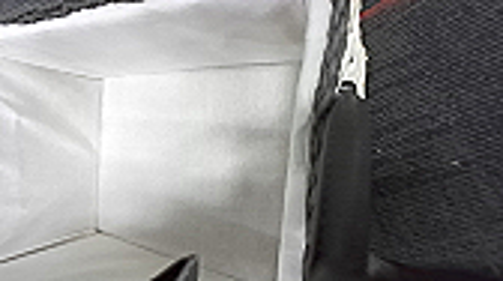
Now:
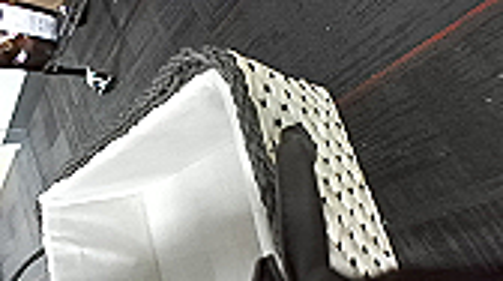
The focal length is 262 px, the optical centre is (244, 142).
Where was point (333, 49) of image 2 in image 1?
out of view
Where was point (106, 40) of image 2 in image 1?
out of view
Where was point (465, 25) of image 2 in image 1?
out of view
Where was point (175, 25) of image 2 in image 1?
out of view
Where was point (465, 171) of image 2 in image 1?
[495, 199]
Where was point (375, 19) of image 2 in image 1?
out of view
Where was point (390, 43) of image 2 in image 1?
out of view
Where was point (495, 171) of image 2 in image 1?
out of view
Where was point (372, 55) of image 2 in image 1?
out of view
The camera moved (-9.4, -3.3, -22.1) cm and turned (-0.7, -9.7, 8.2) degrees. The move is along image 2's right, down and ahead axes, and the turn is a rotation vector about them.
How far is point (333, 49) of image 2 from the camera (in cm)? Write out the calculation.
Same point in image 1: out of view, so can't triangulate
Estimated depth ≈ 49.3 cm
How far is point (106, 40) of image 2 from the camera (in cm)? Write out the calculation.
Same point in image 1: out of view, so can't triangulate
Estimated depth ≈ 96.8 cm
